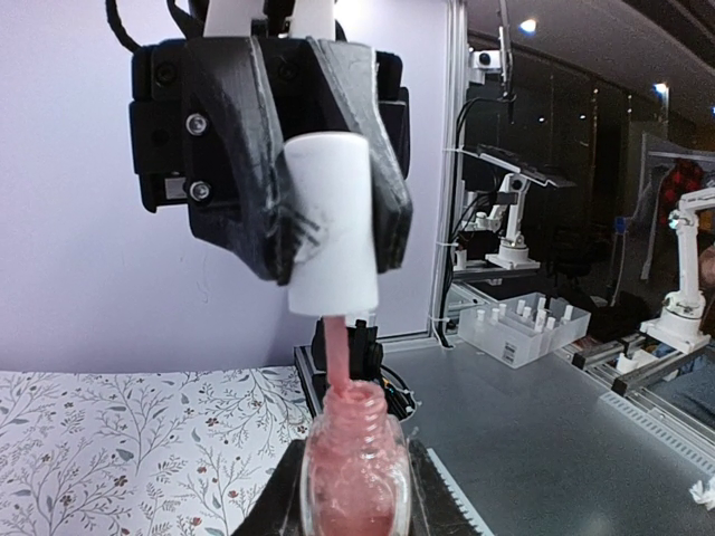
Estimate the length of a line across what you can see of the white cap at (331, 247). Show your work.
Actual size ≈ 3.1 cm
Endpoints: (329, 133), (333, 315)
Apparent size = √((333 − 329)² + (315 − 133)²) = 182 px
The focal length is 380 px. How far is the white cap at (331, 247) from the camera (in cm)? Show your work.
Depth = focal length × actual size ÷ apparent size = 380 × 3.1 ÷ 182 = 6.5 cm
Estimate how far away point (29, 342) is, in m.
0.54
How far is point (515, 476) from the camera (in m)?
0.39
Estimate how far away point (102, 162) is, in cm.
52.6
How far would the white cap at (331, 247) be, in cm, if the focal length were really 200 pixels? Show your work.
Depth = focal length × actual size ÷ apparent size = 200 × 3.1 ÷ 182 = 3.4 cm
